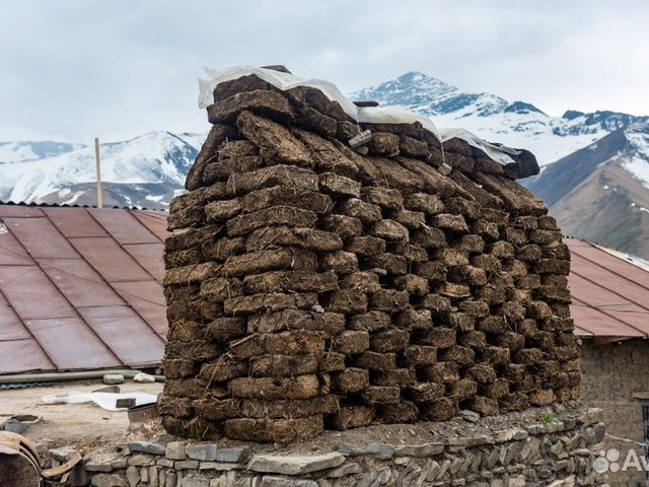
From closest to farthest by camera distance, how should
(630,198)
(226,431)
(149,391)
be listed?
(226,431)
(149,391)
(630,198)

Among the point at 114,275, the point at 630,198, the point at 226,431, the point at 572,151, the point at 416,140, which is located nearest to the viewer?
the point at 226,431

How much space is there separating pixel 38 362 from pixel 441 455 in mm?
4798

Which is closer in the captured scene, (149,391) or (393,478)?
(393,478)

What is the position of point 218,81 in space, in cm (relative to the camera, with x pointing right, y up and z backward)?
(-59, 91, -467)

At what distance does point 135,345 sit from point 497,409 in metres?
4.69

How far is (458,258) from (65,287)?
5933 millimetres

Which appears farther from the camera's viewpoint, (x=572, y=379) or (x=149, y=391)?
(x=149, y=391)

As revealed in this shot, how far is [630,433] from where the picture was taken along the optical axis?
11.4 meters

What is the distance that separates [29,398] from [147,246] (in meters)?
4.41

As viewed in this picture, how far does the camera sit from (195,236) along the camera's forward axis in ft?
15.0

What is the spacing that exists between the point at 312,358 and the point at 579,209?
5140cm

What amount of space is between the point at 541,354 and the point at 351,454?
87.9 inches

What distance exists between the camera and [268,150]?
427 cm

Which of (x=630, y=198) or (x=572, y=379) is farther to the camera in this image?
(x=630, y=198)

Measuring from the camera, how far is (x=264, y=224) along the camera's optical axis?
13.5 feet

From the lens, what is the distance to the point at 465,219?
536 centimetres

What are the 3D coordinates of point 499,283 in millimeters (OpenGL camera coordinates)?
(1152, -264, -5458)

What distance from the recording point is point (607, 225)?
48.7 metres

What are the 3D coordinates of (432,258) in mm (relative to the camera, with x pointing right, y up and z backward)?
(650, -88, -4988)

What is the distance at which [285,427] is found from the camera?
3.92 meters

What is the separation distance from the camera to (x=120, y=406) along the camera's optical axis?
641cm

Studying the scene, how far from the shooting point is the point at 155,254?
1115 cm
